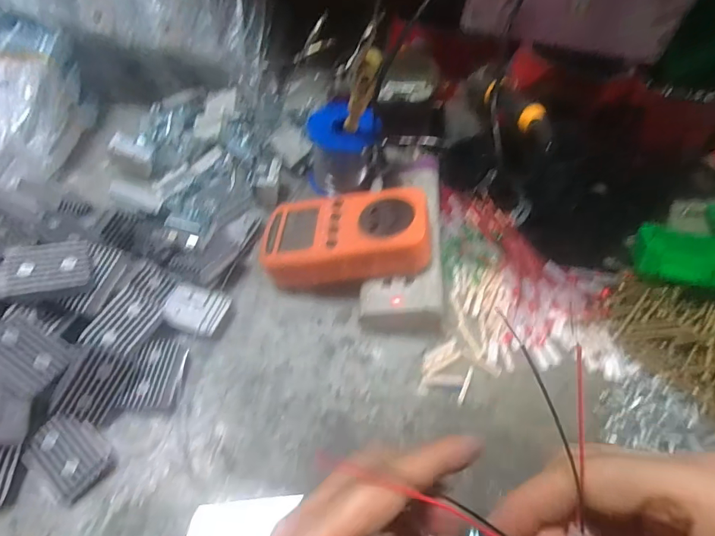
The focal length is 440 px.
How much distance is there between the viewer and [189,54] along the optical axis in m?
0.412

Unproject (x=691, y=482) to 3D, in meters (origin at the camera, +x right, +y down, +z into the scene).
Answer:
(0.106, 0.068, 0.140)

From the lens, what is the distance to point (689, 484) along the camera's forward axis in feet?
0.460

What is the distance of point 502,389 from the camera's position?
1.028 feet

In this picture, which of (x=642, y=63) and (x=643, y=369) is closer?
(x=643, y=369)

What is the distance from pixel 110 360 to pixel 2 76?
0.967 ft

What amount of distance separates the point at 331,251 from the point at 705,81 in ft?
1.522

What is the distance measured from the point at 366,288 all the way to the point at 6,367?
0.231 meters

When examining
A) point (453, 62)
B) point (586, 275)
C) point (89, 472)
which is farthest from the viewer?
point (453, 62)

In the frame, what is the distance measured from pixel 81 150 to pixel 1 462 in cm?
31.2

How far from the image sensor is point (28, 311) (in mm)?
284

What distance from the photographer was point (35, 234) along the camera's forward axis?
30.6 cm

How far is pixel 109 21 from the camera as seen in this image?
0.415m

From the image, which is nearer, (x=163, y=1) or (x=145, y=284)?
(x=145, y=284)

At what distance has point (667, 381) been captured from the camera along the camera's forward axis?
1.046ft

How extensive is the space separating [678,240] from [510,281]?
0.475ft

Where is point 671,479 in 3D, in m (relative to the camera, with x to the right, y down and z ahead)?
(0.102, 0.069, 0.143)

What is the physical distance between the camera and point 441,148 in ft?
1.516

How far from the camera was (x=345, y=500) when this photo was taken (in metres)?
0.164

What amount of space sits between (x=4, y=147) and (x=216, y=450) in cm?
31.6

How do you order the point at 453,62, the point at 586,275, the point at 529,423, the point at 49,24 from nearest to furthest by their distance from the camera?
the point at 529,423 < the point at 586,275 < the point at 49,24 < the point at 453,62

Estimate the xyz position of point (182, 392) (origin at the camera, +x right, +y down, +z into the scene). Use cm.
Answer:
(-11.9, 8.5, 29.9)

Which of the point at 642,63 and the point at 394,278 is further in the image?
the point at 642,63
